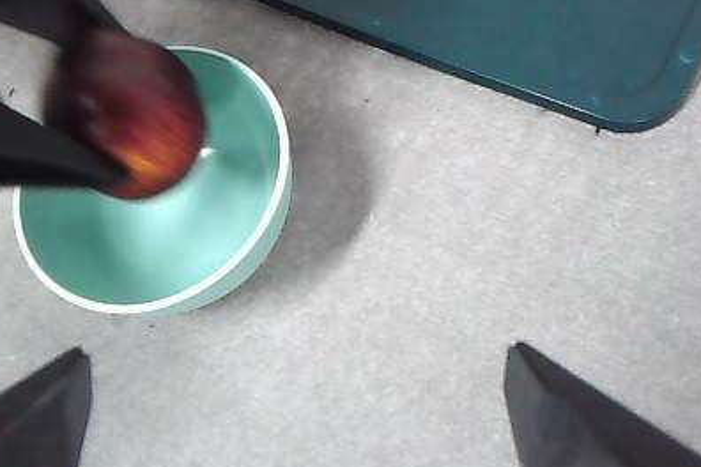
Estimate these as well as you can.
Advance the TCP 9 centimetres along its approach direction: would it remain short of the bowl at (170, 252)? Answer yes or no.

yes

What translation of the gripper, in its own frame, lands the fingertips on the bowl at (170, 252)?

left 5.9 centimetres, down 9.2 centimetres and forward 22.6 centimetres

